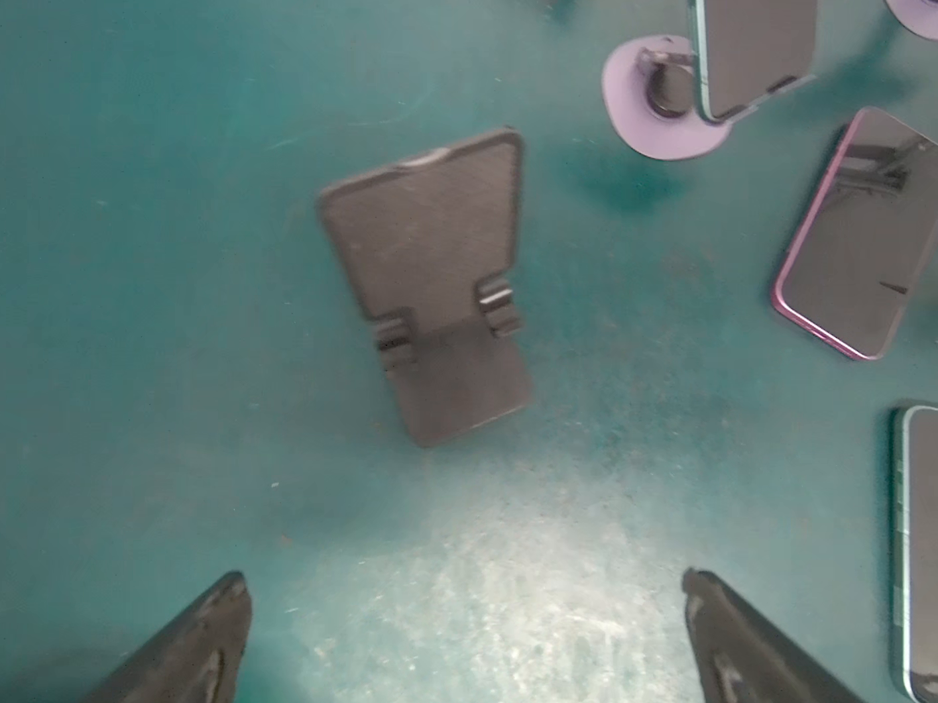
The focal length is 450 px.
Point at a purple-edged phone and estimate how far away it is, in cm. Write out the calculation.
Pixel: (859, 252)
Opposite edges: (809, 208), (926, 260)
Span in the image = sqrt((926 - 809)^2 + (260 - 208)^2) = 128 px
True span ≈ 7.8 cm
Distance from the camera = focal length * true span / span in the image = 450 * 7.8 / 128 = 27.4 cm
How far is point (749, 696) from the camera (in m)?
0.080
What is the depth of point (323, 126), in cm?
26.9
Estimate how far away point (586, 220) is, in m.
0.270
